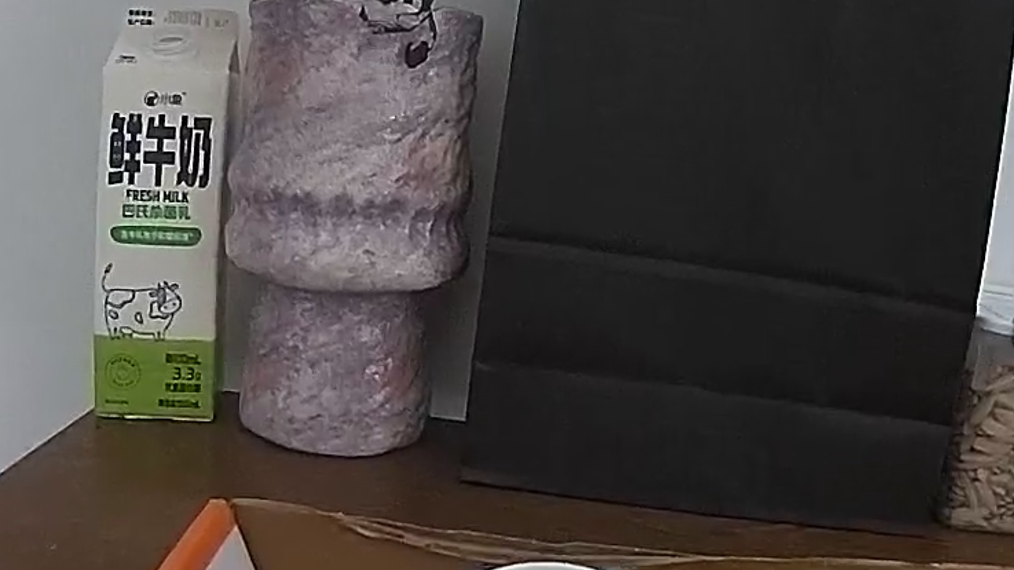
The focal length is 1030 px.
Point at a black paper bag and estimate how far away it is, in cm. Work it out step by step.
Position in the image: (757, 88)
Edges: (499, 165), (986, 235)
Span in pixels = sqrt((986 - 499)^2 + (235 - 165)^2) = 492 px
Physical span ≈ 25.0 cm
Distance from the camera = focal length * physical span / span in pixels = 1030 * 25.0 / 492 = 52.3 cm
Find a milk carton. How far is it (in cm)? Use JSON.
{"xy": [168, 76], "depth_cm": 51.4}
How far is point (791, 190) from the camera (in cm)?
49.8
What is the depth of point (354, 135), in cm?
49.0
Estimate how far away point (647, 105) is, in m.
0.49
